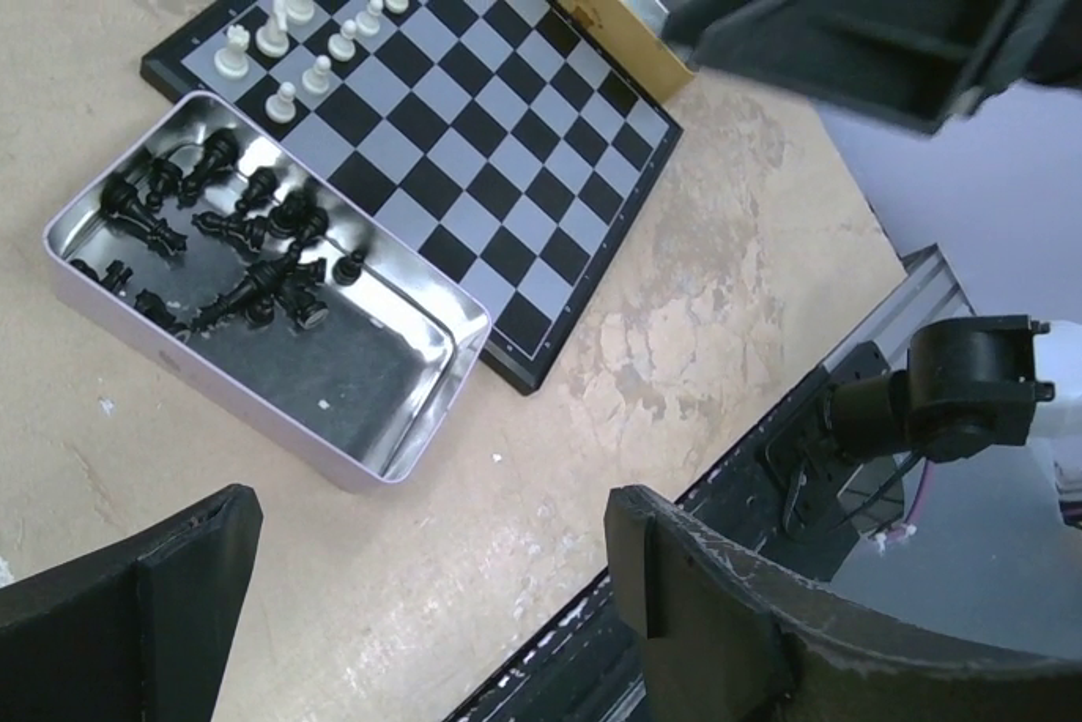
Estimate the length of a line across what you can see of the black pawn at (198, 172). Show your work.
Physical span ≈ 4.1 cm
Opposite edges: (179, 193), (234, 136)
Span in the image = sqrt((234 - 179)^2 + (193 - 136)^2) = 79 px
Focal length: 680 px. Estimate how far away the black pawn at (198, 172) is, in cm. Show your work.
Depth = focal length * physical span / span in the image = 680 * 4.1 / 79 = 35.3 cm
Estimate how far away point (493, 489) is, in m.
0.40
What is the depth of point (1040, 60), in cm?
23.0
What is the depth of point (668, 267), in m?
0.52
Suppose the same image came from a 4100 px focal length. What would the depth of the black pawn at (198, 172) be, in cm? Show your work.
Depth = focal length * physical span / span in the image = 4100 * 4.1 / 79 = 212.8 cm
